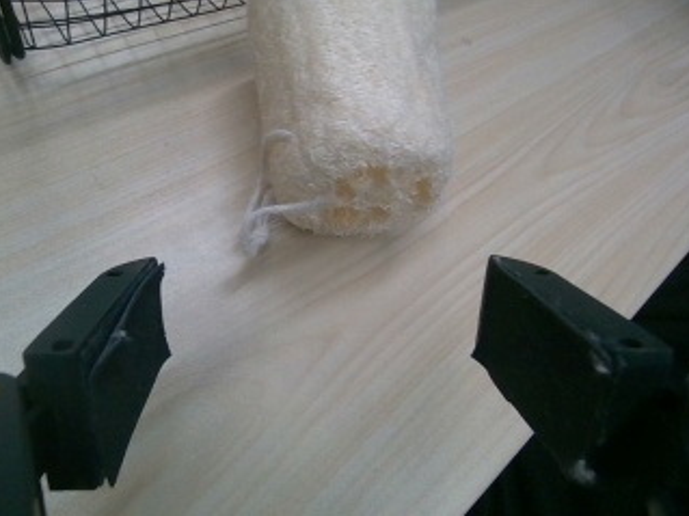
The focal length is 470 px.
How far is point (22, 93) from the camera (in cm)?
16.7
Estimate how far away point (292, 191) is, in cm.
15.0
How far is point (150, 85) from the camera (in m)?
0.183
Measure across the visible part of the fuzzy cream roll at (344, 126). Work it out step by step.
Physical size ≈ 5.9 cm
Opposite edges: (262, 126), (448, 126)
Size in the image = 448 - 262 = 186 px
